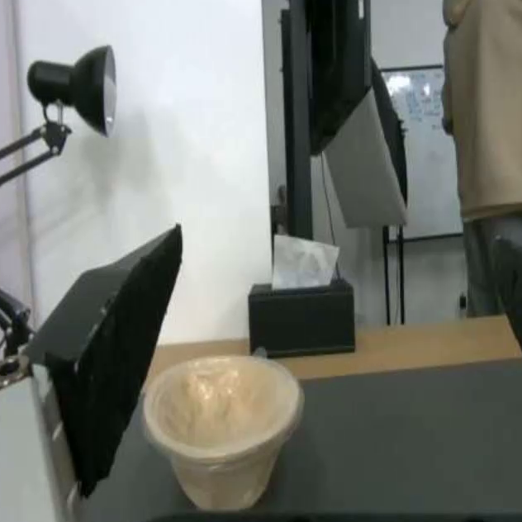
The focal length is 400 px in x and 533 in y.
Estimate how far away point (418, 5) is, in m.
2.977
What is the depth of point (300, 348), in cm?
74.7
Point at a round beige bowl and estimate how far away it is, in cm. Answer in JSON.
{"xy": [220, 414], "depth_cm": 46.6}
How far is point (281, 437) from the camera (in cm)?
34.2
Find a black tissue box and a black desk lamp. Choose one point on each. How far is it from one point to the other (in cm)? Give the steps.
Black tissue box: pixel (309, 321), depth ~ 74.7 cm
Black desk lamp: pixel (83, 86), depth ~ 69.1 cm
Difference across the image ~ 50.1 cm
Depth difference = 74.7 - 69.1 = 5.6 cm
Total distance = sqrt(difference across the image**2 + depth difference**2) = sqrt(50.1**2 + 5.6**2) = 50.4 cm
